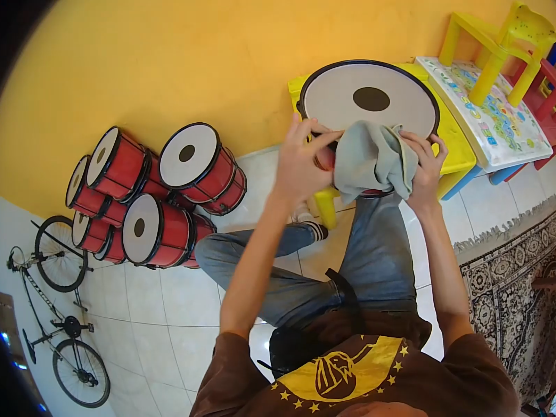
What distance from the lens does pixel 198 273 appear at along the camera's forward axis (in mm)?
935

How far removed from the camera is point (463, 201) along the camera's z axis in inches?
27.09

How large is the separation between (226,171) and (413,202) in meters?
0.682

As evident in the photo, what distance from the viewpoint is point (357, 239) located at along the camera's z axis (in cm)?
55.7

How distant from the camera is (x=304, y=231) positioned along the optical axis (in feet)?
2.462

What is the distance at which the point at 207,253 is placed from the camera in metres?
0.576

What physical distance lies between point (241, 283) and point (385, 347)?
0.814 ft

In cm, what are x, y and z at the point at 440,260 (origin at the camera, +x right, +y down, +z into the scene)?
(27.7, 9.0, 28.2)

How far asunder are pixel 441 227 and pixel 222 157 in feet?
2.428

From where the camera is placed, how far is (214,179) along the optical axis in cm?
77.9

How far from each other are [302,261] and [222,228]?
401mm

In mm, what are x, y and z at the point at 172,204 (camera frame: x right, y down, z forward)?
(-426, -17, 788)

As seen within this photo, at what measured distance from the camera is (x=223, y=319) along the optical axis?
330mm

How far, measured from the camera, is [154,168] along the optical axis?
712mm

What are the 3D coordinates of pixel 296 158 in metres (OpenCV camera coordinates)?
(0.025, -0.072, 0.298)

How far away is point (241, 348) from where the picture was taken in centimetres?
28.3

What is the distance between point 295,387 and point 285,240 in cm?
52.5
